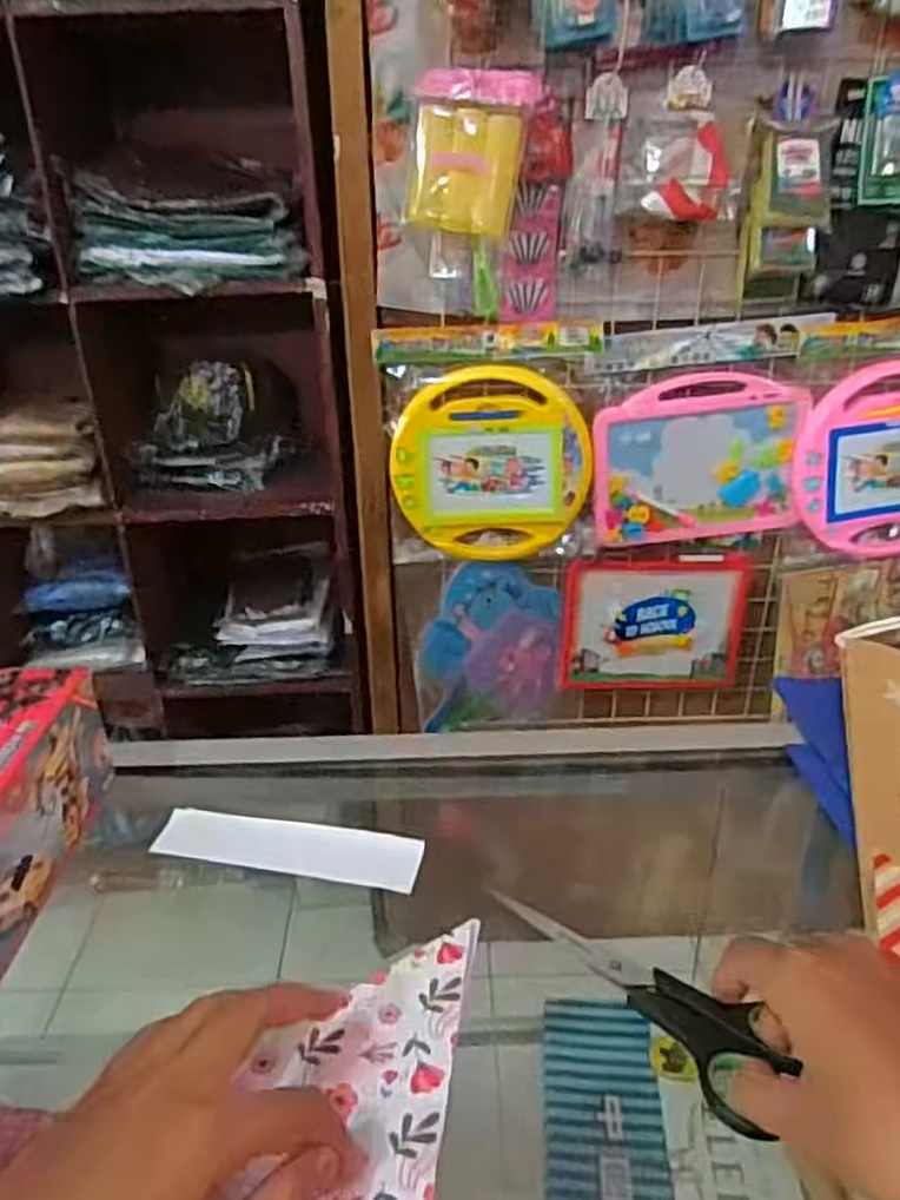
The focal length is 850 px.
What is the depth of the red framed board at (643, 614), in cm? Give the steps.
Edges: (561, 621), (744, 621)
Real size ~ 29.1 cm
Apparent size = 744 - 561 = 183 px
Distance from the camera = focal length * real size / apparent size = 850 * 29.1 / 183 = 135.2 cm
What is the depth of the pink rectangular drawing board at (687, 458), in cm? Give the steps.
Edges: (592, 433), (800, 433)
Real size ~ 29.6 cm
Apparent size = 800 - 592 = 208 px
Distance from the camera = focal length * real size / apparent size = 850 * 29.6 / 208 = 121.0 cm
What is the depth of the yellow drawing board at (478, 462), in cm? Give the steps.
Edges: (388, 462), (593, 462)
Real size ~ 29.4 cm
Apparent size = 593 - 388 = 205 px
Distance from the camera = focal length * real size / apparent size = 850 * 29.4 / 205 = 121.9 cm
